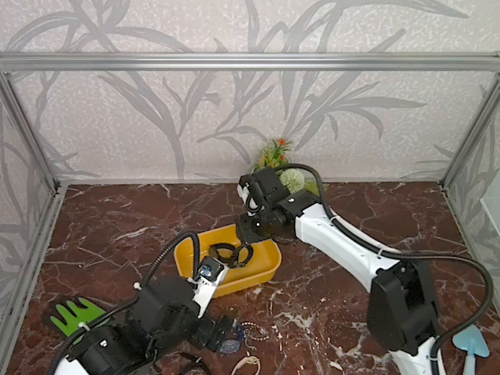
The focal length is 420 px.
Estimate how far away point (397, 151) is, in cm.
120.2
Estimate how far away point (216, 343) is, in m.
0.68
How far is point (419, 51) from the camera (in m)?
0.97
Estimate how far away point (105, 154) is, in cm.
119.7
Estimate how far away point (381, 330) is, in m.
0.60
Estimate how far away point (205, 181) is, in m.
1.25
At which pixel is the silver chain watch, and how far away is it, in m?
(256, 332), 0.926 m
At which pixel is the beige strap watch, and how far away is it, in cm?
(248, 367), 88.3 cm
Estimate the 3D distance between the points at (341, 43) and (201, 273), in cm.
66.1
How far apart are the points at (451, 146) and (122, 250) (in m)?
0.96
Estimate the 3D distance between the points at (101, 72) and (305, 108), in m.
0.52
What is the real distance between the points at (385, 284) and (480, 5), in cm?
71.2
